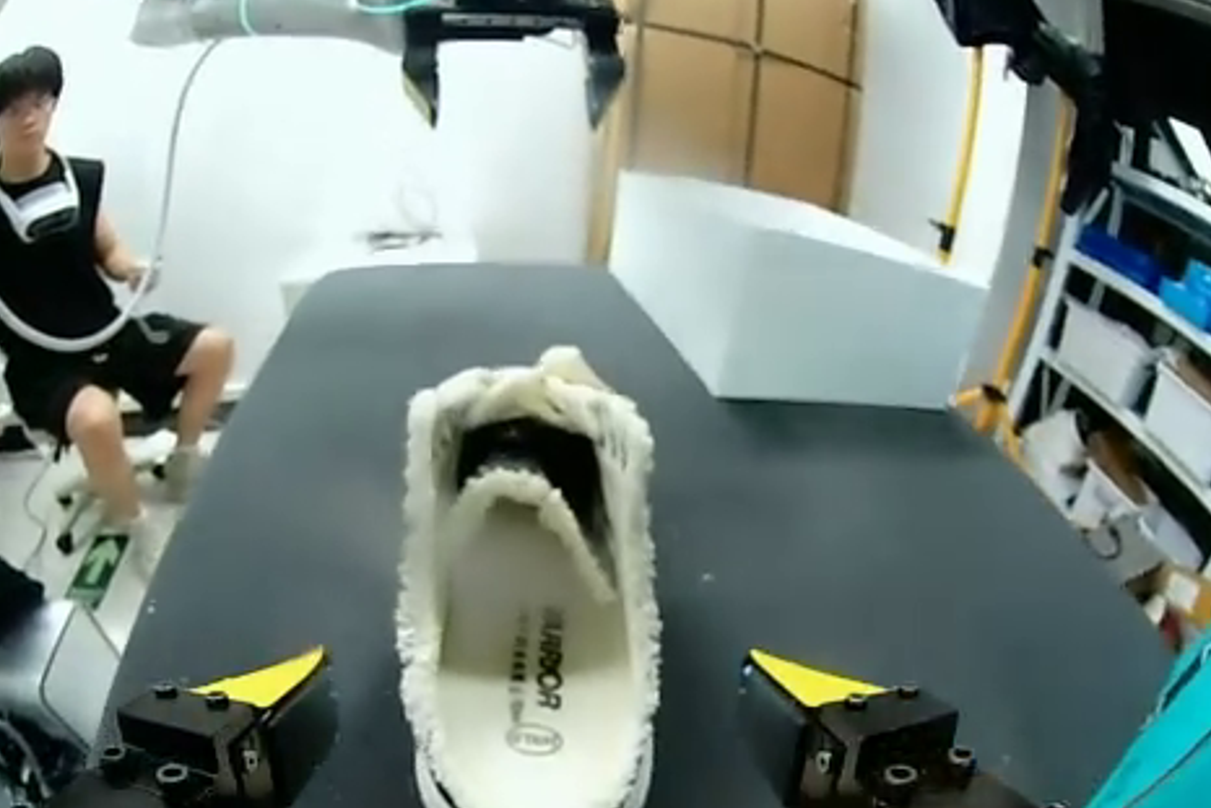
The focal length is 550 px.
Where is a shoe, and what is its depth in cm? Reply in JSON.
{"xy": [528, 609], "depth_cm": 20.5}
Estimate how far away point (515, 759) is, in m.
0.15
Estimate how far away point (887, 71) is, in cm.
106.9
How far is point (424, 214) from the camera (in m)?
1.39
